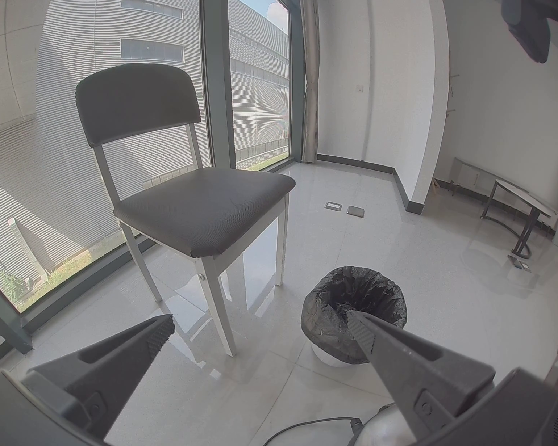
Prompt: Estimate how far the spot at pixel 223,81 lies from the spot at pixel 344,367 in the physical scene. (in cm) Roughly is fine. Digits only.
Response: 154

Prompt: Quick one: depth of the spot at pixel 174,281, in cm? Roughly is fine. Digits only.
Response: 71

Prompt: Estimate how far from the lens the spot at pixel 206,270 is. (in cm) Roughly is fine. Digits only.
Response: 30

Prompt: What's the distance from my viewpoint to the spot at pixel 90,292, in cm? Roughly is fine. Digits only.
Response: 55

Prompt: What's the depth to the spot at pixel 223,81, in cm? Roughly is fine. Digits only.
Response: 99

